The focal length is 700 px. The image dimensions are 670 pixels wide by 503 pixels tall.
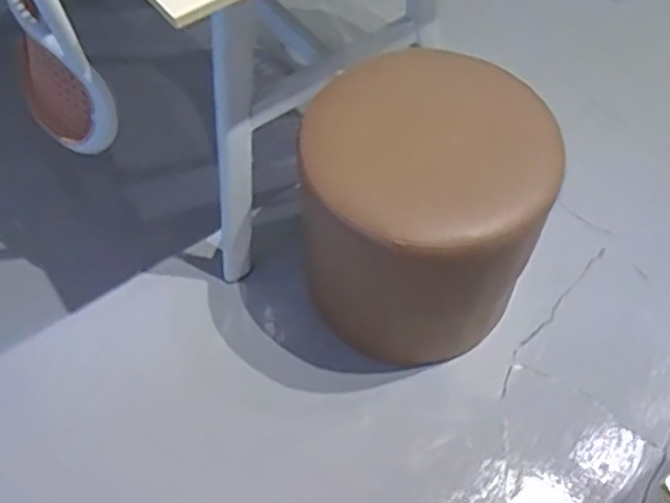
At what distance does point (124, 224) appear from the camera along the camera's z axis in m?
1.614

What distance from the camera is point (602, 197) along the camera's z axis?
1.578m

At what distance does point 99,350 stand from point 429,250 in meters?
0.712

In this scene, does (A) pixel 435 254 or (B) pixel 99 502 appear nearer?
(A) pixel 435 254

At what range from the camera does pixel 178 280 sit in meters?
1.401

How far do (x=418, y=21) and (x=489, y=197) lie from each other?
1.265 feet

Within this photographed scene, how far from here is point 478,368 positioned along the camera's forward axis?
1300 millimetres

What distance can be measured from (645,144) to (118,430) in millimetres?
1649

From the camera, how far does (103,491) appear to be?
128.3cm

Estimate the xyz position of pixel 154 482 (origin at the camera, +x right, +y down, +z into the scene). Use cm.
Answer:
(-33.2, 42.3, 129.1)

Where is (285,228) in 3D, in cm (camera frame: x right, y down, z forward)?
(-9.7, -4.4, 137.9)

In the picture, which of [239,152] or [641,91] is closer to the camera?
[239,152]

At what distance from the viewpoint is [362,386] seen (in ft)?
4.252

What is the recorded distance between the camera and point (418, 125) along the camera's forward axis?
3.410 feet

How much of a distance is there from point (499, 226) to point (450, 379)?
37.0 cm

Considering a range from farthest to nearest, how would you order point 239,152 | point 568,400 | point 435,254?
point 568,400 > point 239,152 > point 435,254

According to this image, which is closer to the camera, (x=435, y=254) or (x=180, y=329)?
(x=435, y=254)

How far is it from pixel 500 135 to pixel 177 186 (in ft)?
2.581

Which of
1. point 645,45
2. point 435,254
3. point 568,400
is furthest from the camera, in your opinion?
point 645,45

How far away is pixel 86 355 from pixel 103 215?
0.414 m

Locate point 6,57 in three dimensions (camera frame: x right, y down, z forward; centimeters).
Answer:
(-76.9, -45.5, 164.9)

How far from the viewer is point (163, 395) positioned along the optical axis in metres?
1.356

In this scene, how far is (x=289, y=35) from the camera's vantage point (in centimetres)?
125.0
